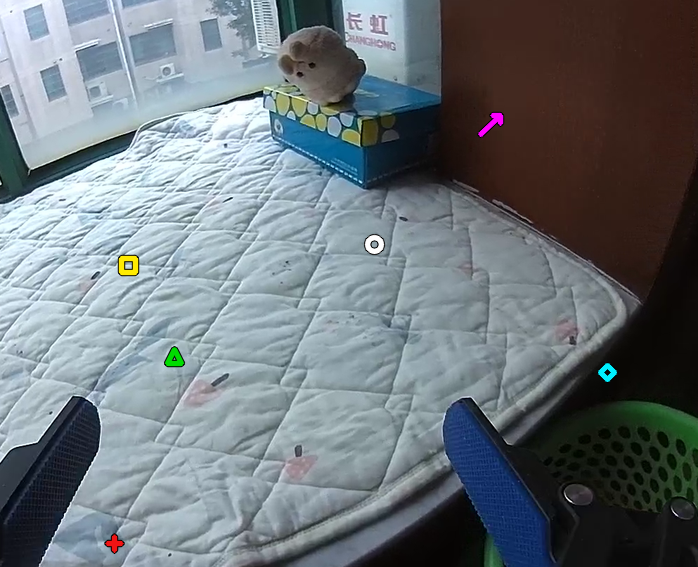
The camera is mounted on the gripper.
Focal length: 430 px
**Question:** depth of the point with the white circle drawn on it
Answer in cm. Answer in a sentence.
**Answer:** The camera sees the point with the white circle drawn on it at a depth of 40.9 centimetres.

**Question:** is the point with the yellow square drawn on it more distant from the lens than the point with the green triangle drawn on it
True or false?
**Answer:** true

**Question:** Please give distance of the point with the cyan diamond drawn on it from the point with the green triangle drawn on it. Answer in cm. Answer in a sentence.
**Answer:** The distance from the point with the cyan diamond drawn on it to the point with the green triangle drawn on it is 38.3 centimetres.

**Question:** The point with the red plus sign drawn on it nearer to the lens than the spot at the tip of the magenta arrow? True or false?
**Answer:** true

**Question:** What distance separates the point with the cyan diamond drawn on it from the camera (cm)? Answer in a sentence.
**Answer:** The depth of the point with the cyan diamond drawn on it is 35.1 centimetres.

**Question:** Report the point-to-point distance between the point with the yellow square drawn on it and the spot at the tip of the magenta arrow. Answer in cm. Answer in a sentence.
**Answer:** In the real scene, the point with the yellow square drawn on it and the spot at the tip of the magenta arrow are separated by 41.3 centimetres, point to point.

